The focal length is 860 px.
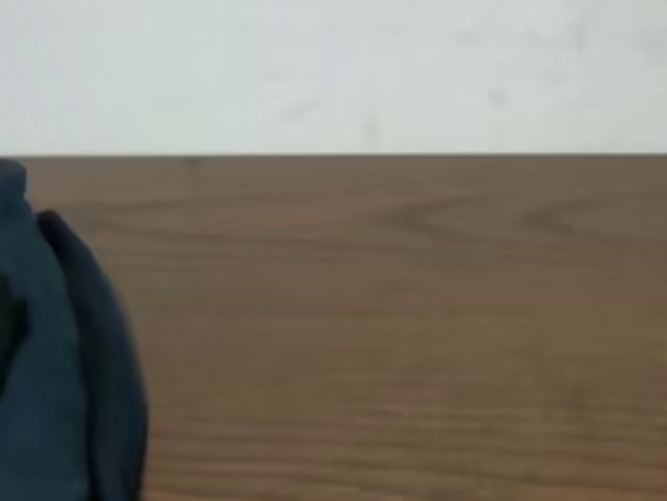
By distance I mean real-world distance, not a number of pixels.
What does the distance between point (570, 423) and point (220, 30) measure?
0.366 metres

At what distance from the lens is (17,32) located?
2.012ft

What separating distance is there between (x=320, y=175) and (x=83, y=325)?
259mm

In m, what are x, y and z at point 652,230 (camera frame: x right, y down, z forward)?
(0.192, -0.012, 0.494)

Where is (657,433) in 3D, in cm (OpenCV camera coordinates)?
(13.6, 7.7, 34.0)

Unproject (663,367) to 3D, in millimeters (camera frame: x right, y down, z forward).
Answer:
(153, 55, 379)

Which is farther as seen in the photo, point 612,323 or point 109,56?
point 109,56

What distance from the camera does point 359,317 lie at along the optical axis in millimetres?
438

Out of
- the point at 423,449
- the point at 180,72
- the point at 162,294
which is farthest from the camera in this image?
the point at 180,72

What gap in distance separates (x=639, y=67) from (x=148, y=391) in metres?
0.377

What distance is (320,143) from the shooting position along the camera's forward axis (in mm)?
620

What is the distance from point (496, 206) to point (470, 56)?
0.362 feet

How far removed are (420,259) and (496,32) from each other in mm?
179

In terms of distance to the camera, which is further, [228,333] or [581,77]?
[581,77]

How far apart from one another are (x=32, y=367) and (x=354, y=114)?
1.100 ft

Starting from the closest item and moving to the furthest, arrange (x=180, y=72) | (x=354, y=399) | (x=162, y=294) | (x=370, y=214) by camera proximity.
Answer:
1. (x=354, y=399)
2. (x=162, y=294)
3. (x=370, y=214)
4. (x=180, y=72)

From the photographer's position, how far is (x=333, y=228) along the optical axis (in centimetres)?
52.8

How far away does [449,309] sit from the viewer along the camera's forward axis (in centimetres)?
43.8

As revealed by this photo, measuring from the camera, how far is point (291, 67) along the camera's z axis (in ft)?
1.957

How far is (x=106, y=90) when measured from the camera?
0.623m

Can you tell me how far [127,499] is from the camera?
0.324m

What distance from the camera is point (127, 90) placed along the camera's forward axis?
0.621 m

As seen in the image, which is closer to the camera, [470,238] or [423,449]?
[423,449]
